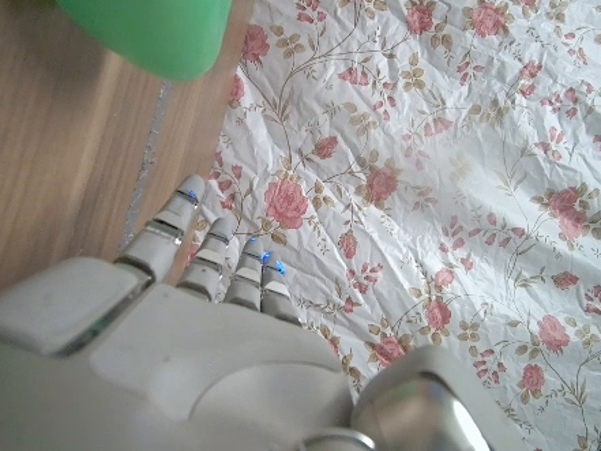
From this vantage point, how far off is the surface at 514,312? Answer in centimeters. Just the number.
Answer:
59.5
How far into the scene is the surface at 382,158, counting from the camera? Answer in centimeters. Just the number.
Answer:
56.6
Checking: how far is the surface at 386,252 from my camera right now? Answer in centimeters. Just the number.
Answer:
56.5
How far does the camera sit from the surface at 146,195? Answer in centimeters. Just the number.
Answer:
27.0
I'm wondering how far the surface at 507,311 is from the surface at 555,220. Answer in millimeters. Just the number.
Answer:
190
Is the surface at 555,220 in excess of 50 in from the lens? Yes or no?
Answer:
No
